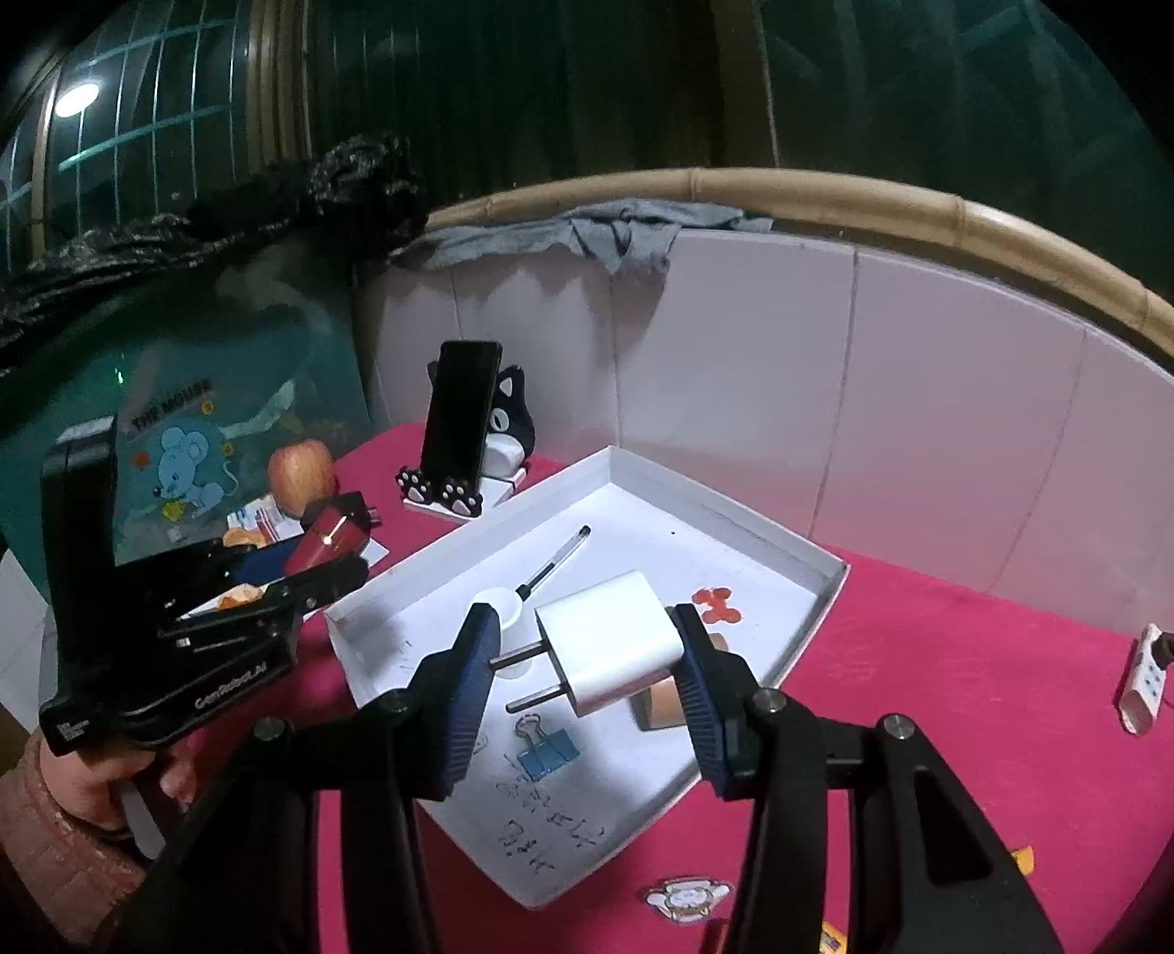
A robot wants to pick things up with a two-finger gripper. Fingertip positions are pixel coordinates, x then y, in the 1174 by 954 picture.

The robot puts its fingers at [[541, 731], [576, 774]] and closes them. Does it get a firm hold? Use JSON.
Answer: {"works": true}

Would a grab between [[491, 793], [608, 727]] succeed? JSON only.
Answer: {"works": true}

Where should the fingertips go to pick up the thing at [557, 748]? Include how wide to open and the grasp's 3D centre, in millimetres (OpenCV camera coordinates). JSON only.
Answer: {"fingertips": [[512, 773], [582, 738]], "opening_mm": 48, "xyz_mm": [-20, 154, 234]}

